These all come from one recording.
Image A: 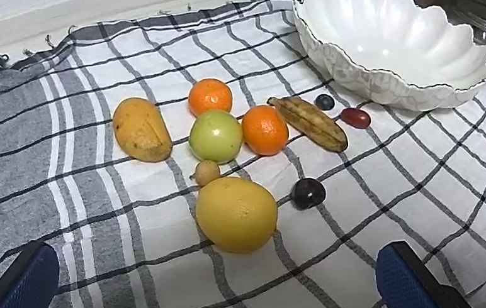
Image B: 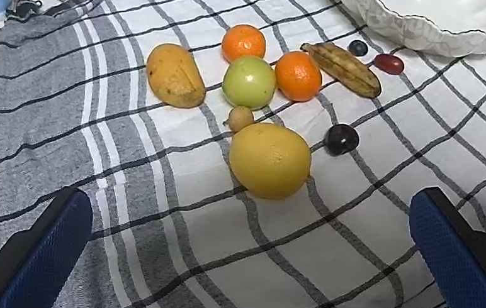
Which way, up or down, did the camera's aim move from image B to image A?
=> up
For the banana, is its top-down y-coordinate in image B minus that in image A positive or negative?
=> negative
